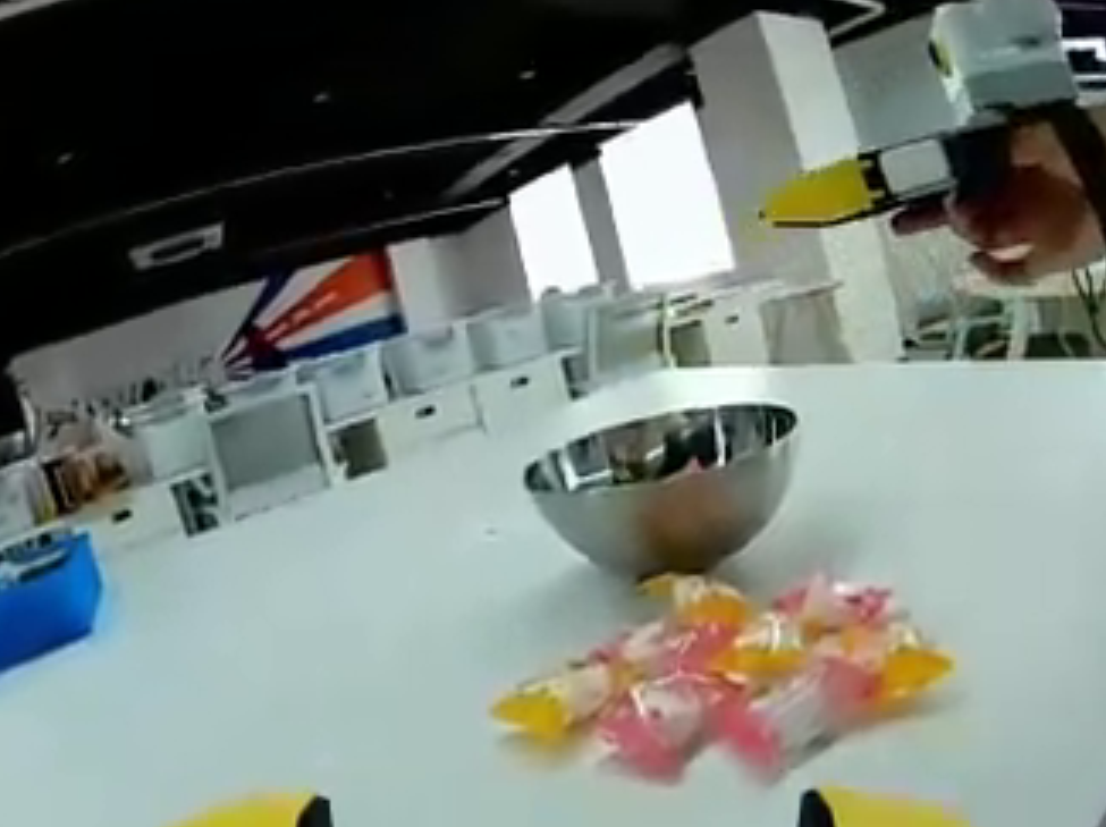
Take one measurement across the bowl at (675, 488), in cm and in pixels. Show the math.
True size: about 16.1 cm
Edge pixels: (538, 507), (788, 479)
Size in the image = sqrt((788 - 538)^2 + (507 - 479)^2) = 252 px
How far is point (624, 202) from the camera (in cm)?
558.3
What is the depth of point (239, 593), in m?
0.715
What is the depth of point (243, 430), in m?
2.315
